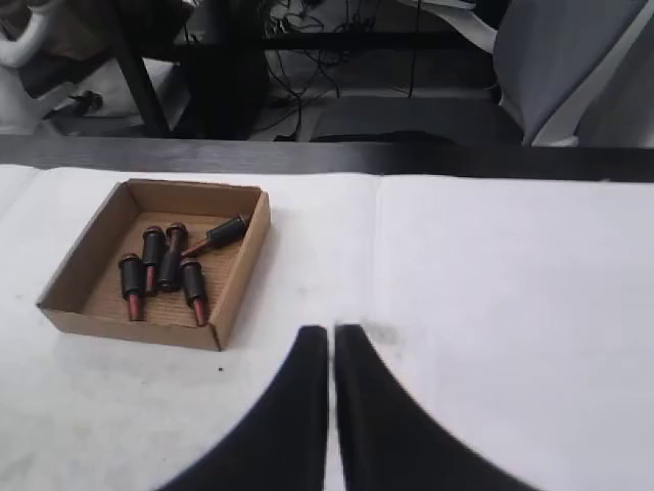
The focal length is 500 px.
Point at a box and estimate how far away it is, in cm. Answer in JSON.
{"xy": [134, 325], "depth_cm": 39.7}
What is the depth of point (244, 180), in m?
0.554
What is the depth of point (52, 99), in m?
1.411
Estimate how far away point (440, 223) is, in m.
0.486
